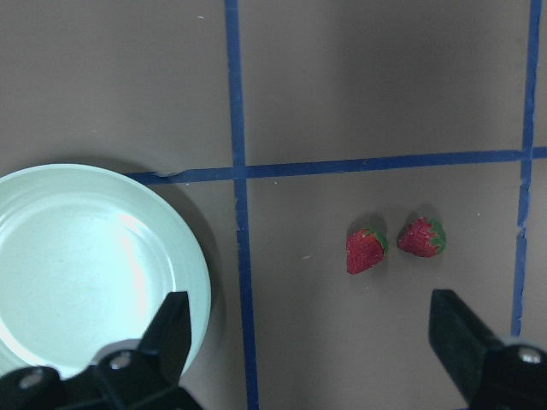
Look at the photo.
How far does pixel (258, 73) lie from the point of view of this shot? (Unit: m) A rough figure will do.
=> ~0.30 meters.
Could you estimate how far pixel (95, 388) is from the camera? (Unit: m) A rough figure will do.
=> ~0.09 meters.
Is pixel (309, 253) at less than 0.72 meters from the camera?
=> Yes.
How far off is pixel (43, 283) from whoever took this picture? (Unit: m) A rough figure will do.
=> ~0.30 meters.
Quick one: depth of pixel (386, 47)? (Unit: m) A rough figure will do.
=> ~0.30 meters.
Distance from pixel (338, 85) to pixel (258, 73)? (Unit: m) A rough figure will do.
=> ~0.06 meters.
